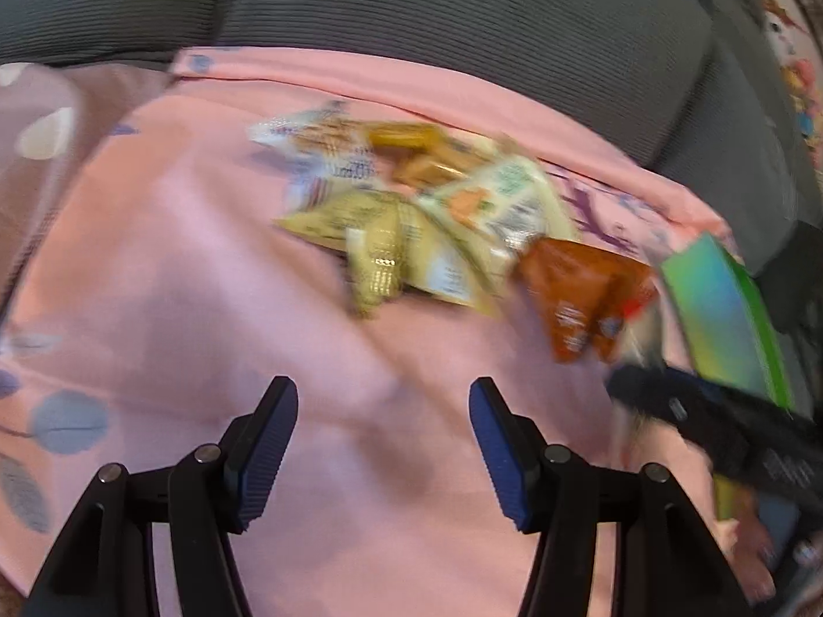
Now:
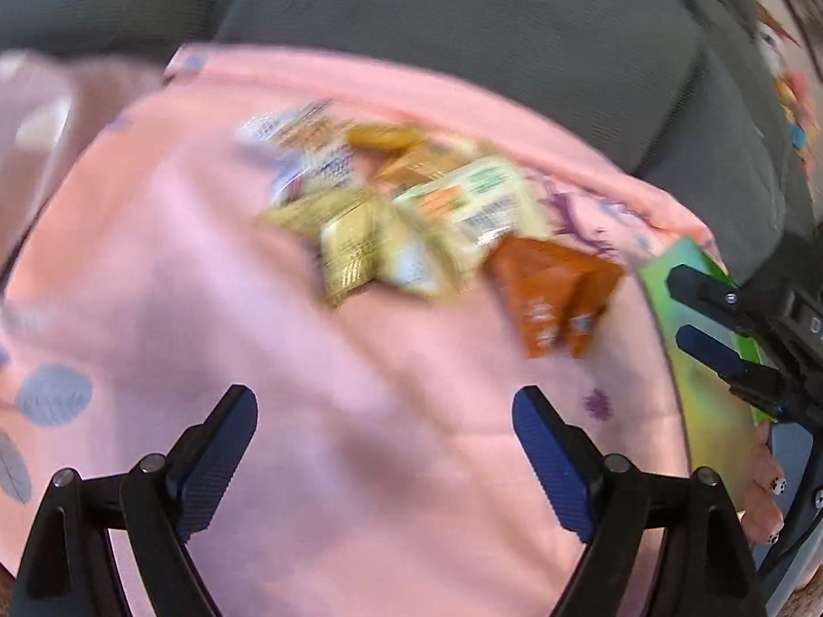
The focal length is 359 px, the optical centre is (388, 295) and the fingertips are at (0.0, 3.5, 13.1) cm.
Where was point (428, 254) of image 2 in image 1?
[459, 259]
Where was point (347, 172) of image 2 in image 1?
[371, 174]
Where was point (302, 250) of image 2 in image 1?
[326, 258]
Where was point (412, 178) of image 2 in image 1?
[437, 179]
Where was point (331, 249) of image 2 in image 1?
[359, 256]
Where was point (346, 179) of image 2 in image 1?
[370, 182]
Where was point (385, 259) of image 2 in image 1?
[416, 266]
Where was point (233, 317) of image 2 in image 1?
[255, 329]
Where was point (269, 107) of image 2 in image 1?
[283, 108]
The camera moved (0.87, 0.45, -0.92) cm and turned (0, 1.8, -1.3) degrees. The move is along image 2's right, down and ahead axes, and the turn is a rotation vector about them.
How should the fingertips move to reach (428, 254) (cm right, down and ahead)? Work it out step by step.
In image 1: (459, 259)
Lens distortion: small
With the camera's turn undone = (459, 259) rotated by (0, -1.8, 1.3) degrees = (448, 261)
Parallax in x = 448 - 428 = 20 px
Pixels from centre = 448 - 388 = 60 px
Depth = (focal length * move right - pixels from centre * move ahead) / parallax = (359 * 0.87 - 60 * (-0.92)) / 20 = (312.33 - (-55.2)) / 20 = 367.53 / 20 = 18.4 cm
Right of the camera = (x - centre x) * depth / focal length = (428 - 388) * 18.4 / 359 = 2.1 cm
Down from the camera = (y - centre y) * depth / focal length = (254 - 295) * 18.4 / 359 = -2.1 cm
From the fingertips = (right, down, depth) - fingertips = (2.1, -2.1, 18.4) - (0.0, 3.5, 13.1) = (2.1, -5.6, 5.3) cm
Between the fingers? no
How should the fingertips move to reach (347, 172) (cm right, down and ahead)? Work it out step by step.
In image 1: (371, 174)
Lens distortion: too large to triangulate
Depth by eye ~ 21.6 cm
Right of the camera ~ -2.6 cm
Down from the camera ~ -7.8 cm
From the fingertips = (right, down, depth) - fingertips = (-2.6, -7.8, 21.6) - (0.0, 3.5, 13.1) = (-2.6, -11.3, 8.5) cm
Between the fingers? no
